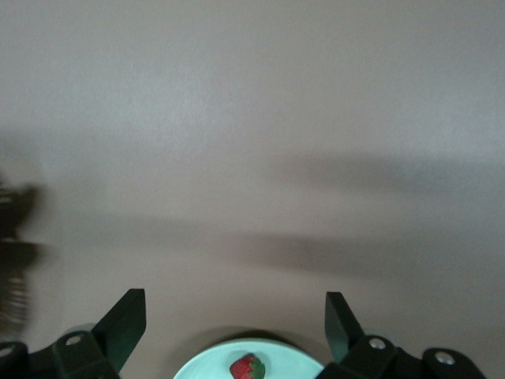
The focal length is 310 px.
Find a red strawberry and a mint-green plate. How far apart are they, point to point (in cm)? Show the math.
Red strawberry: pixel (248, 367), depth ≈ 30.1 cm
Mint-green plate: pixel (285, 361), depth ≈ 31.6 cm
Gap across the image ≈ 3.8 cm
Depth gap = 31.6 - 30.1 = 1.5 cm
Total distance = √(gap across the image² + depth gap²) = √(3.8² + 1.5²) = 4.1 cm
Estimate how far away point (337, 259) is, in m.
0.30
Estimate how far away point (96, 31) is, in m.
0.28
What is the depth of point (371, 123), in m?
0.28
